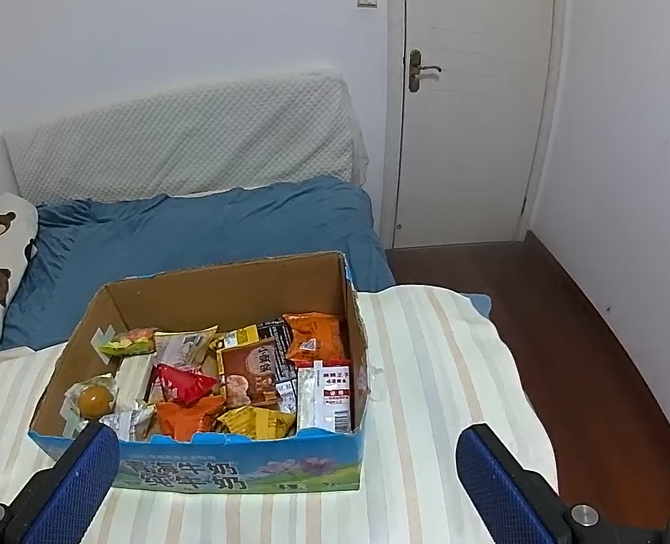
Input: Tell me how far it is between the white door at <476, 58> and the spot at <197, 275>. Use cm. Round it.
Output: 159 cm
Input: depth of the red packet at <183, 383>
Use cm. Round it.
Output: 46 cm
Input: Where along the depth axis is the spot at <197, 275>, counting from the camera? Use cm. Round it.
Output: 55 cm
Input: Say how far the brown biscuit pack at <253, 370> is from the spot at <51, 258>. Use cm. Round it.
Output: 124 cm
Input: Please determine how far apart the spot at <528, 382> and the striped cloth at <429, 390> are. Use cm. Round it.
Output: 109 cm
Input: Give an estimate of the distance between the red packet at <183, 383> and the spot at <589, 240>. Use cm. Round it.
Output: 181 cm
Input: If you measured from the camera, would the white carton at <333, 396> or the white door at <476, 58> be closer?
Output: The white carton
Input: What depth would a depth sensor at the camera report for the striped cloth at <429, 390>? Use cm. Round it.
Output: 50 cm
